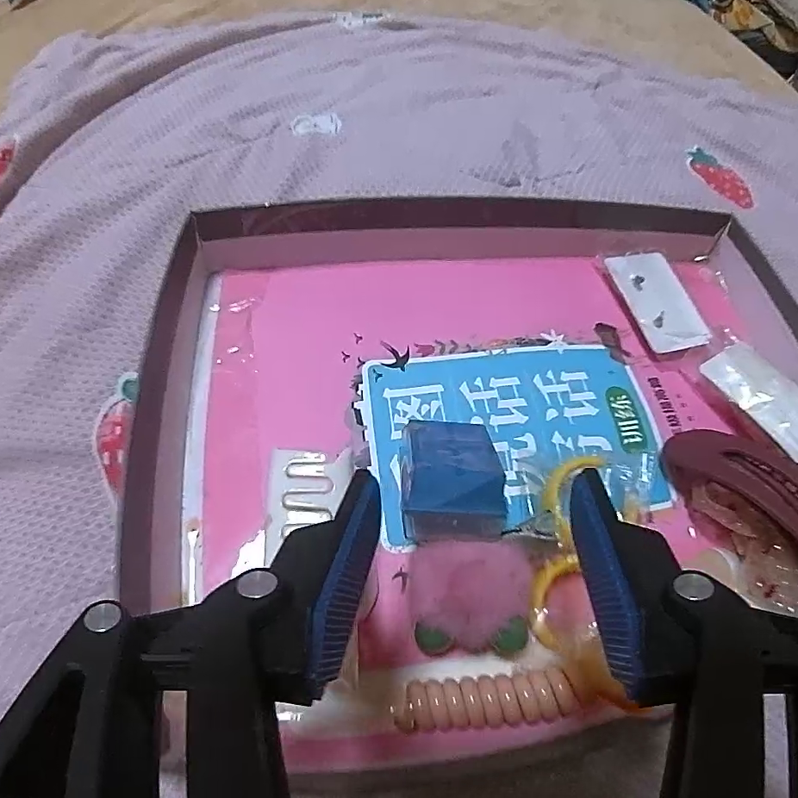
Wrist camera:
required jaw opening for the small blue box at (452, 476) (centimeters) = 3.3
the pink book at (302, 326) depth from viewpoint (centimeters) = 23.3
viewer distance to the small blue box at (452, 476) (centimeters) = 16.0
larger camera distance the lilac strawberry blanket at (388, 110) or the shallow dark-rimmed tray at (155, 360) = lilac strawberry blanket
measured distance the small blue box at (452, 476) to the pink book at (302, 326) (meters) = 0.114
